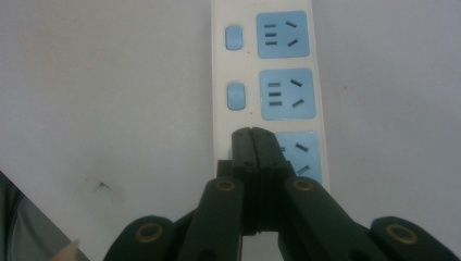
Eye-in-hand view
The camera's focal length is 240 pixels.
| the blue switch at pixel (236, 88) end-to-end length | 0.02 meters |
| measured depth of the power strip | 0.15 meters |
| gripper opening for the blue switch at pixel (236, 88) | 0.01 meters |
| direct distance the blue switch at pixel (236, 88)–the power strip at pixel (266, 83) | 0.02 meters |
